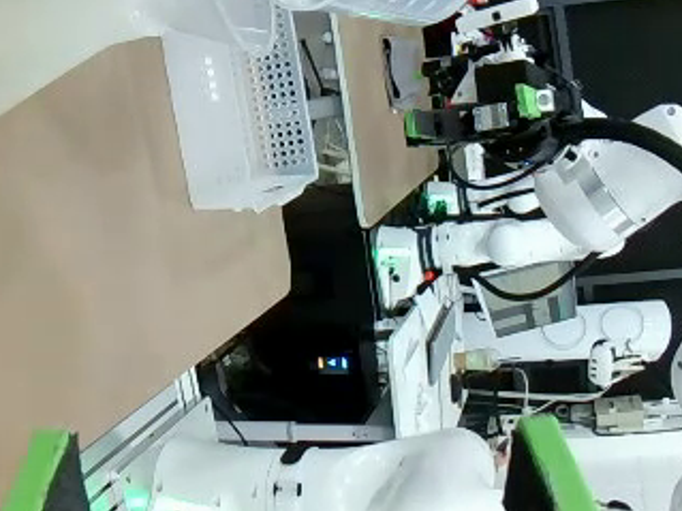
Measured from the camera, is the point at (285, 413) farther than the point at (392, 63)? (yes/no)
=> Yes.
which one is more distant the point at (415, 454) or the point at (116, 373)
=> The point at (415, 454).
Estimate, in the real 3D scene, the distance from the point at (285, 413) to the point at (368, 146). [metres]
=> 1.05 meters.
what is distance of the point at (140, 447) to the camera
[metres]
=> 0.87 meters.
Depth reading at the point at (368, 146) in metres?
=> 1.93 meters.
